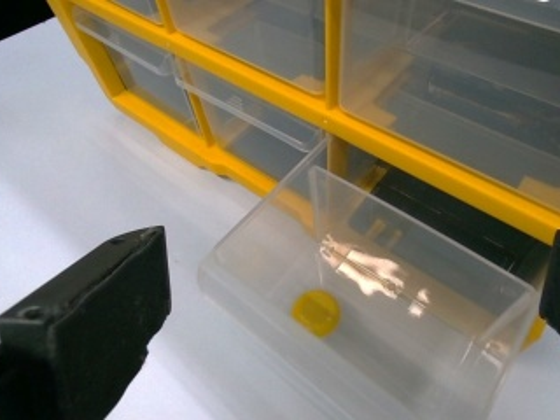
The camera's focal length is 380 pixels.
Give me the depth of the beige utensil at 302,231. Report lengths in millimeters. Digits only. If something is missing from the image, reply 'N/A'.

N/A

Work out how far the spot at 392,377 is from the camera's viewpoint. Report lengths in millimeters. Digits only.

217

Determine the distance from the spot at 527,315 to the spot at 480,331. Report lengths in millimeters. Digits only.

66

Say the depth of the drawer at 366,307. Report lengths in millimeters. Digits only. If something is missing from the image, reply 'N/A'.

242

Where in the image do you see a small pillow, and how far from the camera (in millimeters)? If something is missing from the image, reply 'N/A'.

N/A

